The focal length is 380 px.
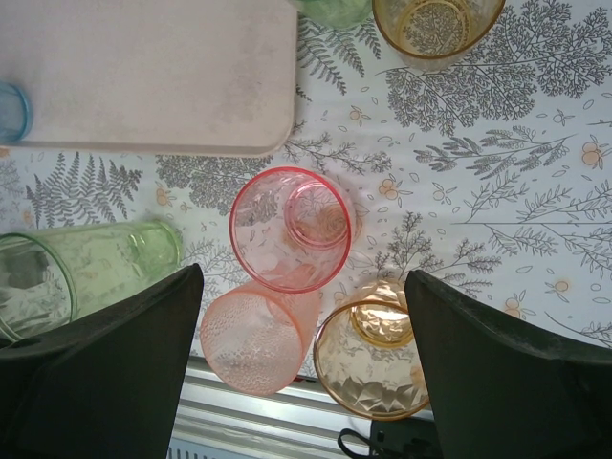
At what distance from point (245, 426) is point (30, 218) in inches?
13.13

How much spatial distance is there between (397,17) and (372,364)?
287 mm

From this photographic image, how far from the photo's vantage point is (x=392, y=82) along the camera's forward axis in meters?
0.30

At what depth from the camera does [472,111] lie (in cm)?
28.4

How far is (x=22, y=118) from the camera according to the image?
383 mm

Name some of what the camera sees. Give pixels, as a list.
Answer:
- peach glass [253, 338]
- pink glass [288, 230]

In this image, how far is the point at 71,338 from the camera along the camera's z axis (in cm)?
7.7

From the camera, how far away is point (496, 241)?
29.5cm

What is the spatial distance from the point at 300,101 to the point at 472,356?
0.27 metres

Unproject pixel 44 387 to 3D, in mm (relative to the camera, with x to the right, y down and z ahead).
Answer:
(-43, 26, 61)

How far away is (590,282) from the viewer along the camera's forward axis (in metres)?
0.28

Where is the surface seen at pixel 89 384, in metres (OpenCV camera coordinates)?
(-0.043, 0.031, 0.074)

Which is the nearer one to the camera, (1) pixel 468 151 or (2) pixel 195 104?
(1) pixel 468 151

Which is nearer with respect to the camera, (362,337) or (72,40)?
(362,337)

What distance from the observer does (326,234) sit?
1.084 ft

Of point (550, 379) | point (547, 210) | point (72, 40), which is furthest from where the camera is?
point (72, 40)

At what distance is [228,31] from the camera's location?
0.32 meters

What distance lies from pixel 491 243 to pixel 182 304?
0.25 metres
